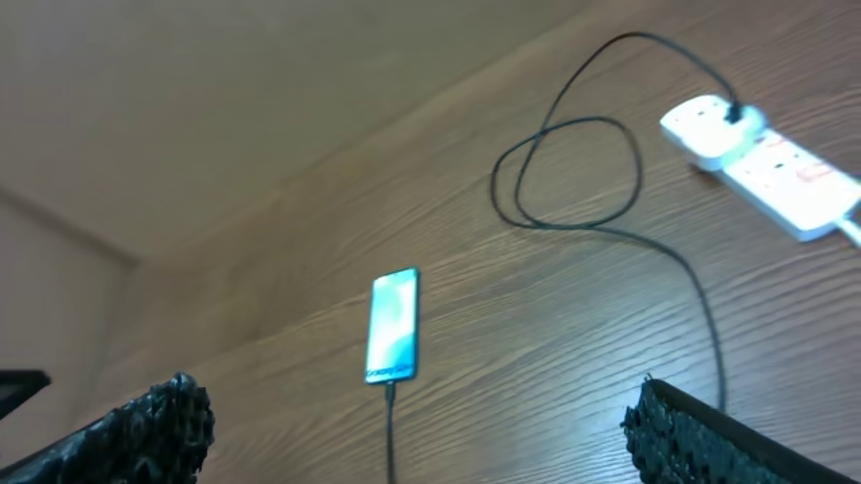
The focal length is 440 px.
**An arrow drawn on the photo from the phone located at x=393, y=324 to the white adapter located at x=794, y=186 points which way horizontally, right or left?**
right

**If the image is cropped to the columns between its right edge and the white adapter located at x=794, y=186's center, is the phone located at x=393, y=324's center inside the crop?**
no

**Reading the picture downward from its upper edge, which comes last, the white adapter located at x=794, y=186 or the phone located at x=393, y=324?**
the phone

